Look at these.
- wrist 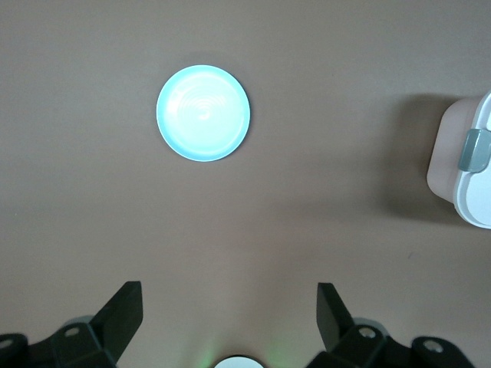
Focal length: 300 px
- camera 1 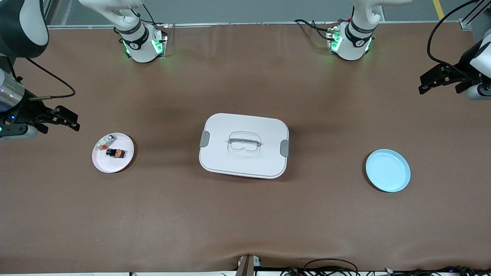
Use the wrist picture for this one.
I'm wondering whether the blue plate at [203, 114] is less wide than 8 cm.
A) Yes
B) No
B
